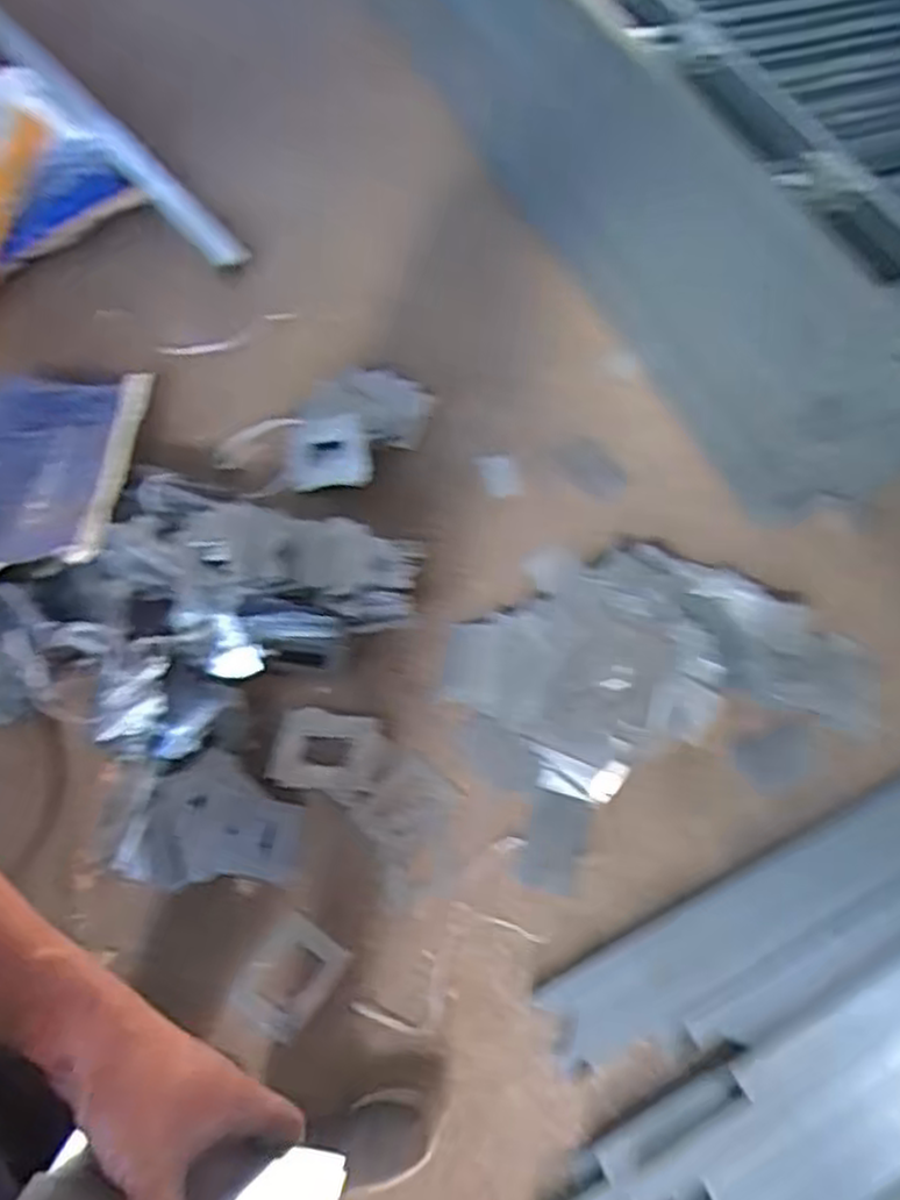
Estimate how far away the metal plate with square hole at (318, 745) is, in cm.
144.0
